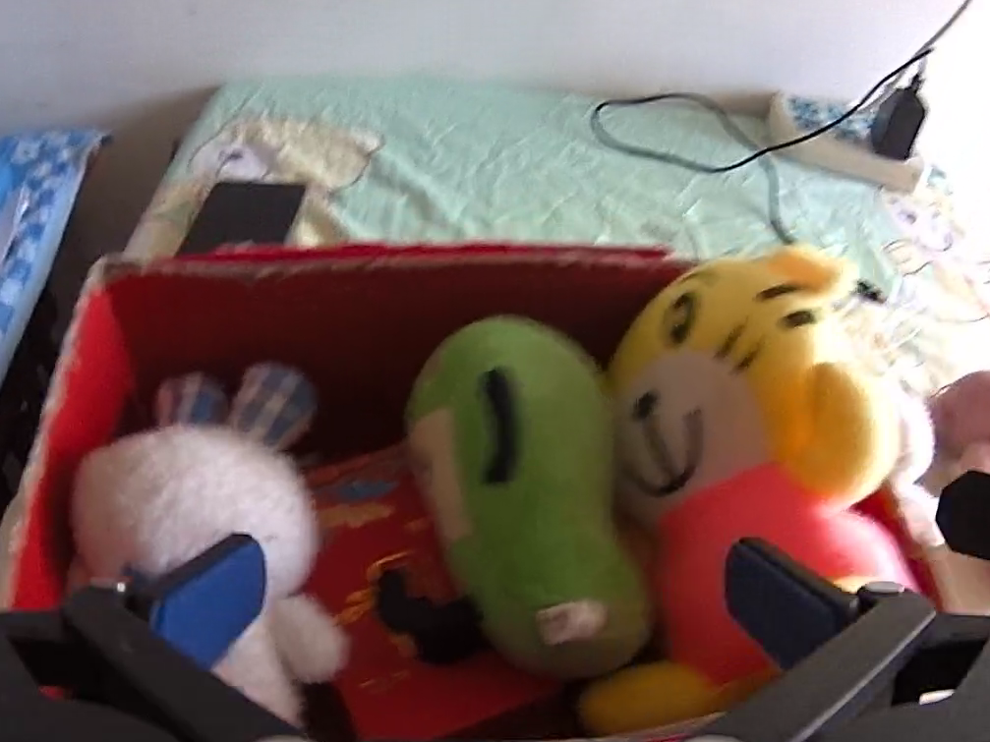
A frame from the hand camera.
Whats the length of the green plush
[1] 13.0 centimetres
[2] 3.4 centimetres
[3] 25.3 centimetres
[4] 6.7 centimetres
1

Would you mind estimating how wide the green plush is?
[1] 4.1 centimetres
[2] 2.7 centimetres
[3] 6.3 centimetres
3

